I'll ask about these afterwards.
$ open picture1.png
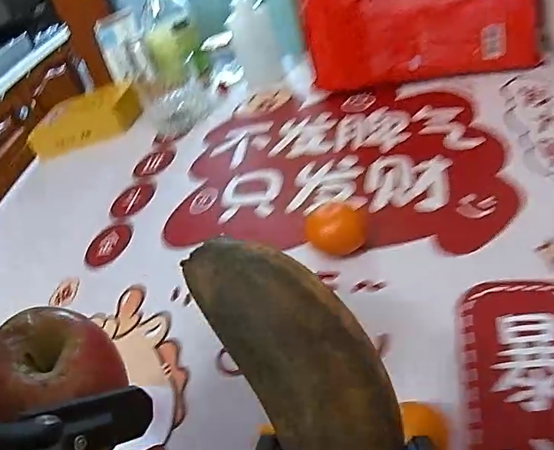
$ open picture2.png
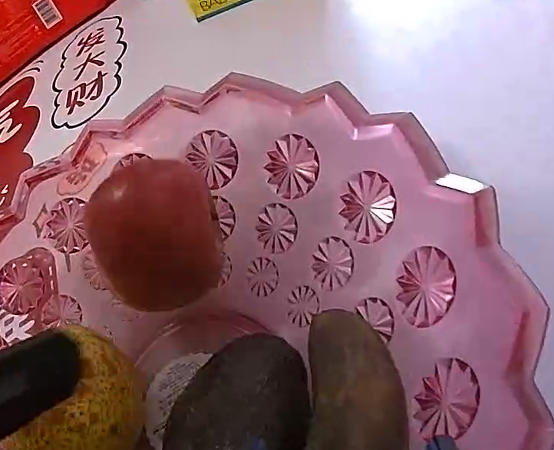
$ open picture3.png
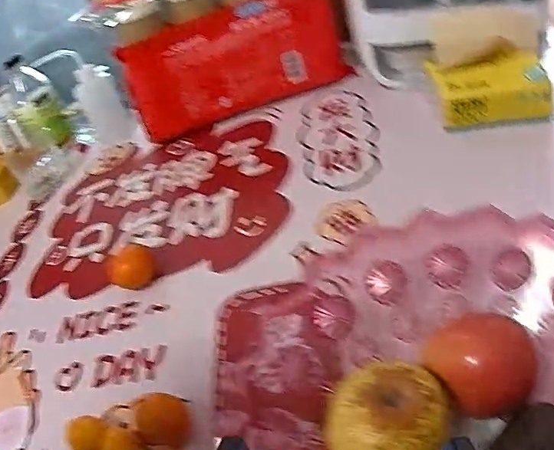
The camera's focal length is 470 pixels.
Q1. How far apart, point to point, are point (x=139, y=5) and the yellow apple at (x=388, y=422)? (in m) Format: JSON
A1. {"answer_m": 0.560}

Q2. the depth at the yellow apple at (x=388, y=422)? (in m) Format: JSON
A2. {"answer_m": 0.211}

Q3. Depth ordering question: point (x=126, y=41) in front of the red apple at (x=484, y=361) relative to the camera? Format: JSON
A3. {"answer": false}

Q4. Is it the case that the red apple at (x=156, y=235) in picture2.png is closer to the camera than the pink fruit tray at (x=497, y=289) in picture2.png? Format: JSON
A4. {"answer": false}

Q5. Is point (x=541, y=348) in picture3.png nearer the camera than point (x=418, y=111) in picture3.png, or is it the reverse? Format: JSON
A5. {"answer": "point (x=541, y=348) in picture3.png"}

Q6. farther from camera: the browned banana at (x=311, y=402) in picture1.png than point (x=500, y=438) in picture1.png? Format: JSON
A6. {"answer": false}

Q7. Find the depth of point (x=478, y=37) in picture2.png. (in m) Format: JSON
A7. {"answer_m": 0.308}

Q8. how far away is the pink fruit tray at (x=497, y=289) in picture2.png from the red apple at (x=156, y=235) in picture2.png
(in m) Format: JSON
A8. {"answer_m": 0.122}

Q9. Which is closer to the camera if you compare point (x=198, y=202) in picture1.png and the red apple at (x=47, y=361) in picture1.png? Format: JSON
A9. {"answer": "red apple at (x=47, y=361) in picture1.png"}

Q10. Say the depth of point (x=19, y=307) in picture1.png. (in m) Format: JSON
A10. {"answer_m": 0.438}

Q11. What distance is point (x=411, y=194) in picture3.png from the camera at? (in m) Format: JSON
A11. {"answer_m": 0.432}

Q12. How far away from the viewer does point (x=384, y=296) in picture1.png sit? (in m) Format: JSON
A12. {"answer_m": 0.318}

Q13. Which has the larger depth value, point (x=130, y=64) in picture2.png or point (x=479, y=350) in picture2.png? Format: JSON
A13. {"answer": "point (x=130, y=64) in picture2.png"}

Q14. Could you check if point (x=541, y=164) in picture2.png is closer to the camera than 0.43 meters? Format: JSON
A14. {"answer": true}

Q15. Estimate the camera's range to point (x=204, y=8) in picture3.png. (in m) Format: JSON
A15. {"answer_m": 0.558}

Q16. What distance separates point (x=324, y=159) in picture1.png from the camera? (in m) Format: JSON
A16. {"answer_m": 0.460}

